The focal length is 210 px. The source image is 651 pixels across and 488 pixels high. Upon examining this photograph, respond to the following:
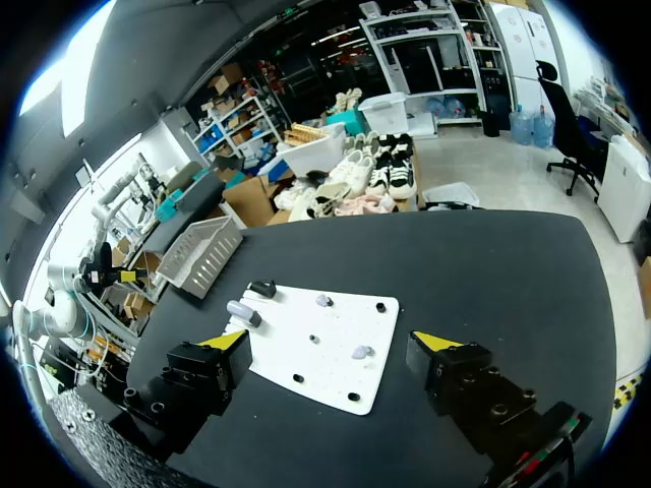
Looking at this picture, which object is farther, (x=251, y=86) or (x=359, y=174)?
(x=251, y=86)

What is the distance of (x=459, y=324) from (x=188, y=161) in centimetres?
544.9

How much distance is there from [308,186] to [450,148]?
185.2 cm

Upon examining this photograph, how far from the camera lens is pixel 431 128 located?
1085mm

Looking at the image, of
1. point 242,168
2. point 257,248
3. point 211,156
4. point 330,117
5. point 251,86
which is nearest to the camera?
point 257,248

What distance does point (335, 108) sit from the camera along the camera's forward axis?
4.171 ft

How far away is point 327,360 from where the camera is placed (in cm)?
25.7

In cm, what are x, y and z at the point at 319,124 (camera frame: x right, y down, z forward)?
(-7.9, -101.7, 144.6)

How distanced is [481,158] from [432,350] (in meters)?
2.343

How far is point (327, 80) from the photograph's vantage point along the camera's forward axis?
265.5 centimetres

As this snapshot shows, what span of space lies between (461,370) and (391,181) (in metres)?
0.845

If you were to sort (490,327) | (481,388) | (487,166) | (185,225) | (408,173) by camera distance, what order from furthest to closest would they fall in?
(487,166) → (185,225) → (408,173) → (490,327) → (481,388)

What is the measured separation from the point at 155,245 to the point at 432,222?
185.5 centimetres

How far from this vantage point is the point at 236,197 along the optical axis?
1.632m

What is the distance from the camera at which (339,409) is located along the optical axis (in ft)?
0.694

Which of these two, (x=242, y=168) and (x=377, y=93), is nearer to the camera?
(x=377, y=93)

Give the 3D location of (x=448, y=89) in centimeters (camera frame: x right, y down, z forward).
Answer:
(143.8, -201.9, 173.2)

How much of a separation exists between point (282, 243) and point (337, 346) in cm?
29.4

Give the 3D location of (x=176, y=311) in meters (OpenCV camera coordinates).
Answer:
(-0.456, 0.168, 0.504)

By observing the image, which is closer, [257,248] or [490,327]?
[490,327]

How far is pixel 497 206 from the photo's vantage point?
1179 millimetres

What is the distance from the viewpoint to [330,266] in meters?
0.377

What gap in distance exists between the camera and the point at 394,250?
1.122 feet
